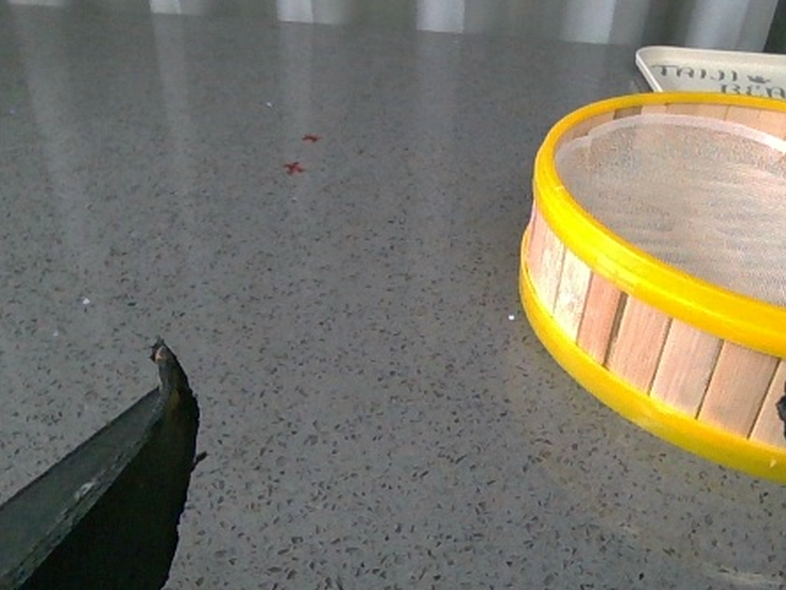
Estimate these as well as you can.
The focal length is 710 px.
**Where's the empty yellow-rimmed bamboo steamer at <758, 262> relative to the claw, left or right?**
right

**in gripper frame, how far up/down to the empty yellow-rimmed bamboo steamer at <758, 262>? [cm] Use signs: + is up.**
-9.1

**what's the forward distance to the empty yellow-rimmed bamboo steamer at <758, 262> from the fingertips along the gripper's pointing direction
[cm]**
19.3

